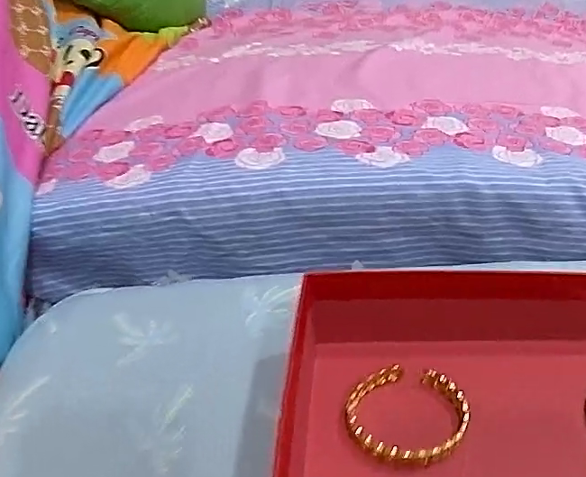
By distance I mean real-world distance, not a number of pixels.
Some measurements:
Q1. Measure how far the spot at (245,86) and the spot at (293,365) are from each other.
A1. about 401 millimeters

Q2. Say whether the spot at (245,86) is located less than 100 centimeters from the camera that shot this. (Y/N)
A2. Y

